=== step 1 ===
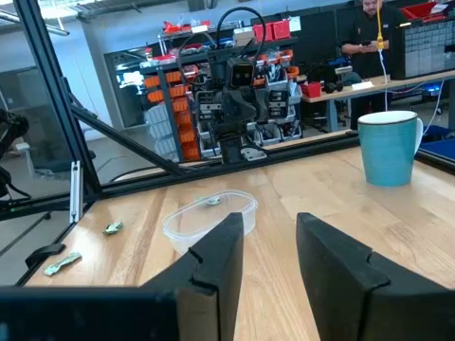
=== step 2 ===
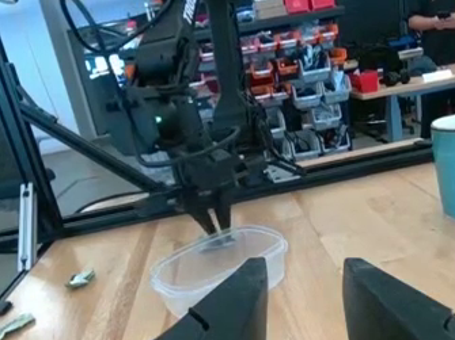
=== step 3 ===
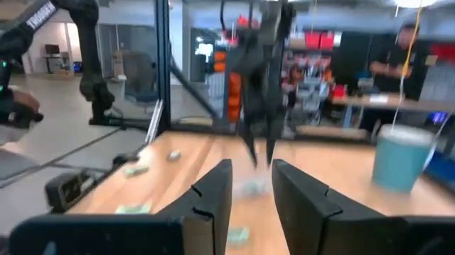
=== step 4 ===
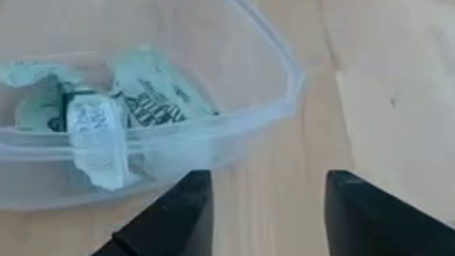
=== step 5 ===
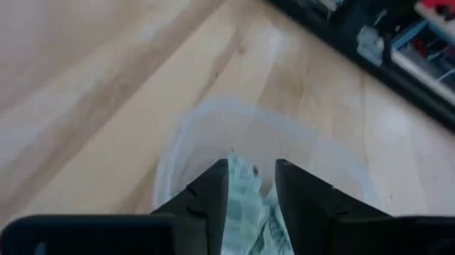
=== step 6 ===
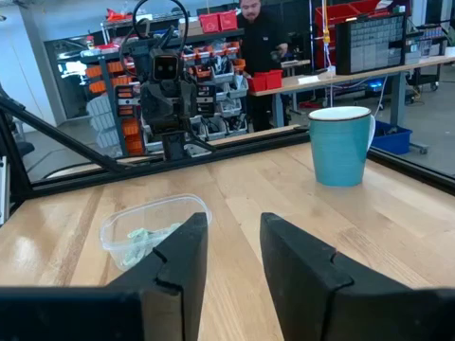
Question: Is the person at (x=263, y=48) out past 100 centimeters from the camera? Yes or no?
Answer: Yes.

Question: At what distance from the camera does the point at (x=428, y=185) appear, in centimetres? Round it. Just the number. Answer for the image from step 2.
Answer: 66

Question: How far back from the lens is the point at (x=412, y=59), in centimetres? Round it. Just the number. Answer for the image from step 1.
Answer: 222

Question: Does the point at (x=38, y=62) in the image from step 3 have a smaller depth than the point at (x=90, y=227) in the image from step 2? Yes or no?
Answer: No.

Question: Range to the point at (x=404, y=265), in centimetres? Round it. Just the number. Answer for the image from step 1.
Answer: 34

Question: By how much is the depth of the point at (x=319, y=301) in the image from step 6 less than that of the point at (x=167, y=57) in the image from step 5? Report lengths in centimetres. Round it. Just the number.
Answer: 14

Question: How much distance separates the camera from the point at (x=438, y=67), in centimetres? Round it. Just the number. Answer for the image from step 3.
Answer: 199

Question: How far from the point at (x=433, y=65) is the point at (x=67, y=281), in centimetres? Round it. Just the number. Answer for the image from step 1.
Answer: 272

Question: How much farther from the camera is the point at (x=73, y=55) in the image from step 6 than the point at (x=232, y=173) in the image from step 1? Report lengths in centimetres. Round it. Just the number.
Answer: 348

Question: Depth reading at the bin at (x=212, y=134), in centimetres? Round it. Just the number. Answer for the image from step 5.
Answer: 19

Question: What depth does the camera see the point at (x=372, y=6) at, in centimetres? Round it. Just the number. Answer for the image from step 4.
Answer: 41

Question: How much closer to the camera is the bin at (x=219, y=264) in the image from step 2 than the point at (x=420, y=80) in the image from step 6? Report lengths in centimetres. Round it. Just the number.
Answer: 404

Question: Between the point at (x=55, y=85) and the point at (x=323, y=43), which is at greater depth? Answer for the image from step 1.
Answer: point at (x=323, y=43)

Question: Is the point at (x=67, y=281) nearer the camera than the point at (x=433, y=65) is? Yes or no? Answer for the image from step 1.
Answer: Yes.

